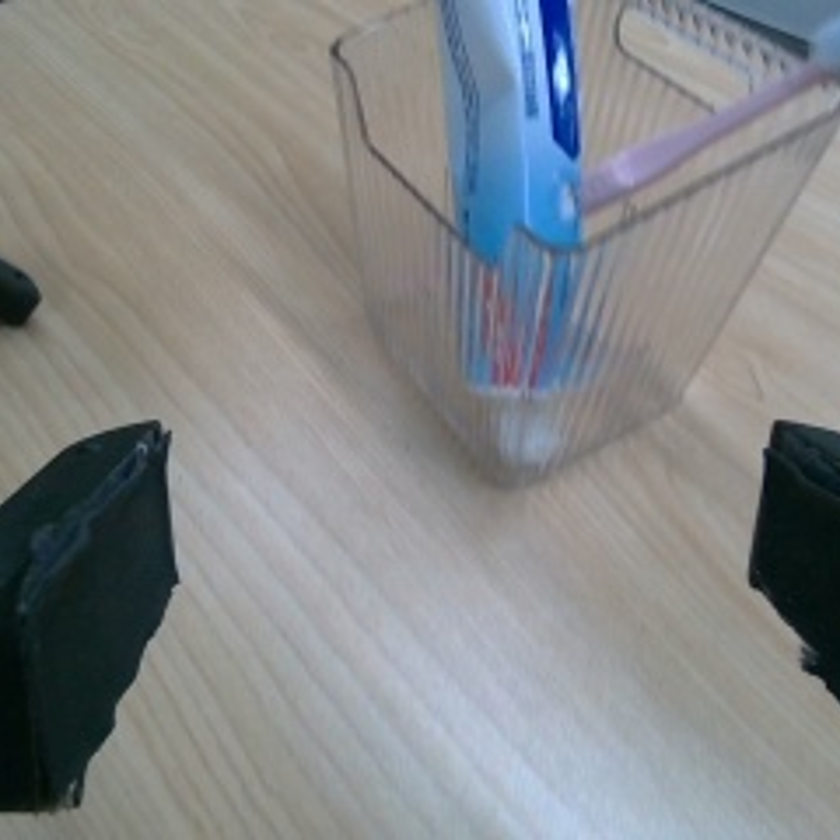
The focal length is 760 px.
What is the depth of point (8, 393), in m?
0.28
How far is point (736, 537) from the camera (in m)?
0.24
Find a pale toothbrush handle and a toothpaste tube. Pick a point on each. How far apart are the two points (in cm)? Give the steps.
Pale toothbrush handle: at (663, 152), depth ≈ 21.7 cm
Toothpaste tube: at (505, 36), depth ≈ 20.5 cm
Gap across the image ≈ 5.4 cm
Depth gap = 21.7 − 20.5 = 1.2 cm
Distance = √(gap across the image² + depth gap²) = √(5.4² + 1.2²) = 5.5 cm
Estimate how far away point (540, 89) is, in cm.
20.6
